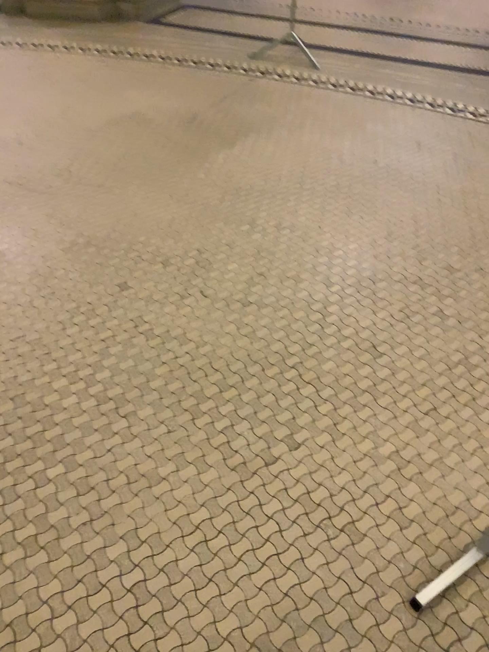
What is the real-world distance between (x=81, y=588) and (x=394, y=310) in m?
1.28

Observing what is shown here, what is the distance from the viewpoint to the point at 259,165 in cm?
266

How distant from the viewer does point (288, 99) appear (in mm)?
3334

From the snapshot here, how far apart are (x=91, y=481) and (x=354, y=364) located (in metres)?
0.84

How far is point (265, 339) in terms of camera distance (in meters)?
1.76

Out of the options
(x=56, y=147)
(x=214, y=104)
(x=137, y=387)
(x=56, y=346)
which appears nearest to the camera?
(x=137, y=387)

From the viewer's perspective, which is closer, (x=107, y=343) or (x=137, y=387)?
(x=137, y=387)

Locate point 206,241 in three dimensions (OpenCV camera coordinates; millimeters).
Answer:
(-149, -310, 2170)

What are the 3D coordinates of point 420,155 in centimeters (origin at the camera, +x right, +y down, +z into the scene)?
(91, -84, 279)

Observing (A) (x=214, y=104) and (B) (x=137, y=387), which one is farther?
(A) (x=214, y=104)

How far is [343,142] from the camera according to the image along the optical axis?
2877mm

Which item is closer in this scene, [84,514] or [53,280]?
[84,514]

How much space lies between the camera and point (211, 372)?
1.65 meters

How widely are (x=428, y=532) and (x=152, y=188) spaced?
1836 mm

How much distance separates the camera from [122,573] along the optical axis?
120 centimetres

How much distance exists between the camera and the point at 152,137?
114 inches

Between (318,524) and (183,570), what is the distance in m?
0.33

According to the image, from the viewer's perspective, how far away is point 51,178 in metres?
2.53

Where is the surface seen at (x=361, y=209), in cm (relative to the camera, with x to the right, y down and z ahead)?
(52, -49, 238)

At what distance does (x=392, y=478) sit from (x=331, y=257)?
97 cm

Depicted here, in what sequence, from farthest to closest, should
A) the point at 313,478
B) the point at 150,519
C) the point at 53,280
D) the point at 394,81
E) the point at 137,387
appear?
the point at 394,81, the point at 53,280, the point at 137,387, the point at 313,478, the point at 150,519

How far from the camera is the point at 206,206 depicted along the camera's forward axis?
237 centimetres

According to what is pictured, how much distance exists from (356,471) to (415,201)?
4.83ft
